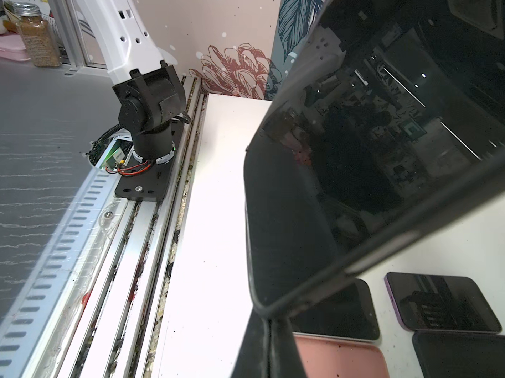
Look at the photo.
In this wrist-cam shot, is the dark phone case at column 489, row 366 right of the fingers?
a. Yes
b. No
a. Yes

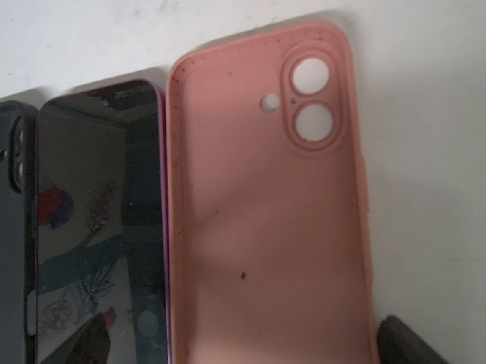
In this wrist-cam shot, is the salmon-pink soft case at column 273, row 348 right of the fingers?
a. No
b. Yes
b. Yes

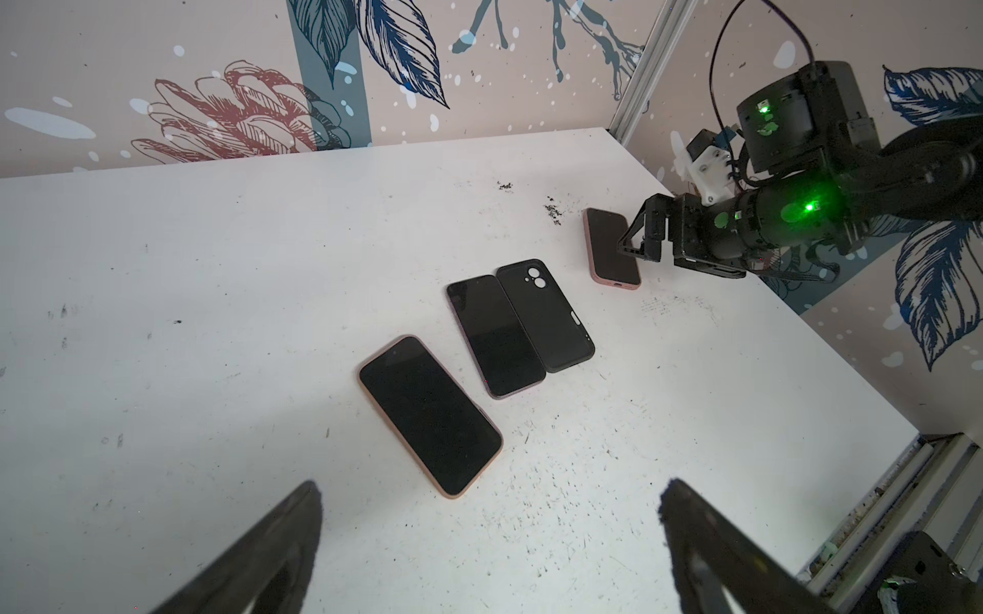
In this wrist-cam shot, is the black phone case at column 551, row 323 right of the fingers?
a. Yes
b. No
a. Yes

